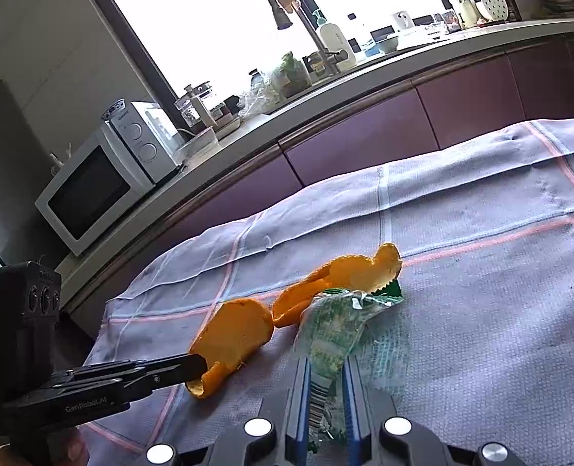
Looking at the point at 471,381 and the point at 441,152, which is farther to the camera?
the point at 441,152

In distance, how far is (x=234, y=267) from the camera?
32.9cm

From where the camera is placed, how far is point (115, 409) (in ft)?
0.464

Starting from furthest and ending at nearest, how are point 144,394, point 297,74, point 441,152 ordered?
point 297,74, point 441,152, point 144,394

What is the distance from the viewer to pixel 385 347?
0.157 meters

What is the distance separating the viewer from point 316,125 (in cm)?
64.6

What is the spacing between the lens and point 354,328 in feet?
0.409

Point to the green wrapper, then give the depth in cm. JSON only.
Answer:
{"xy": [337, 340], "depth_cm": 12.3}

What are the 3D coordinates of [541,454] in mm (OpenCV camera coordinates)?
(95, 79, 66)

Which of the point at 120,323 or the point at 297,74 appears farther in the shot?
the point at 297,74

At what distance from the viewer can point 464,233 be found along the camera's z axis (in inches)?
7.54

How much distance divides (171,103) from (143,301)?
40.01 inches

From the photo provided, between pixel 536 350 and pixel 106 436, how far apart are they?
34.0cm

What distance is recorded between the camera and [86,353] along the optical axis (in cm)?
75.0

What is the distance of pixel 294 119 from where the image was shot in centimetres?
63.6

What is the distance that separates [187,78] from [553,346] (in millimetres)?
1392

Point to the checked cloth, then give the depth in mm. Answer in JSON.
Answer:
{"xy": [554, 294], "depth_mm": 116}

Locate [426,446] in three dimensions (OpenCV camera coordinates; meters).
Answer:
(0.033, 0.050, 0.057)

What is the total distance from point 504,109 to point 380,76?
15.08 inches
